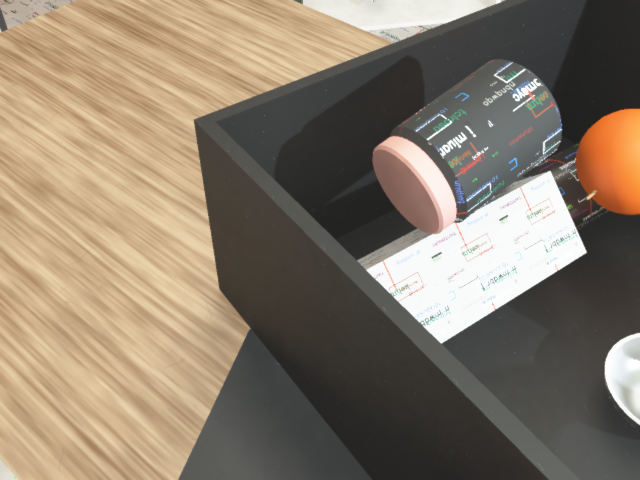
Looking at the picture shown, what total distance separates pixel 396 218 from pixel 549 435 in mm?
235

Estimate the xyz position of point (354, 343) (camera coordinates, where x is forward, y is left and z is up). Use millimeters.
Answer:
(401, -19, -58)

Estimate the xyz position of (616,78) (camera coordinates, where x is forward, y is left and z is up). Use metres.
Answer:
(0.649, -0.270, 0.147)

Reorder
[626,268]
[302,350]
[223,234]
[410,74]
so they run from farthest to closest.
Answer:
[626,268], [410,74], [223,234], [302,350]

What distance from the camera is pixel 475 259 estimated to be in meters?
0.501

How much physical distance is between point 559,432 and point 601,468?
0.034 metres

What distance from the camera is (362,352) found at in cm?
39.7

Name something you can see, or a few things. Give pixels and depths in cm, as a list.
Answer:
- box (479,257): 50.2 cm

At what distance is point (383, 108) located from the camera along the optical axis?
0.559 m

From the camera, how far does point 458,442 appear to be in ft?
1.133

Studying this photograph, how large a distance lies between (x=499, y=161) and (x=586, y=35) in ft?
0.896

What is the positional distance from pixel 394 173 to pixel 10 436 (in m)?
0.320

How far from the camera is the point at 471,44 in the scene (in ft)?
1.892

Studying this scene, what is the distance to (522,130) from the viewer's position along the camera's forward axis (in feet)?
1.515

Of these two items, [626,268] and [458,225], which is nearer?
[458,225]

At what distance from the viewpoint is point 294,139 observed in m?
0.521

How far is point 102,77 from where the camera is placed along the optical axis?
0.814 metres

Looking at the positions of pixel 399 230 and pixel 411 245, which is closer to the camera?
pixel 411 245
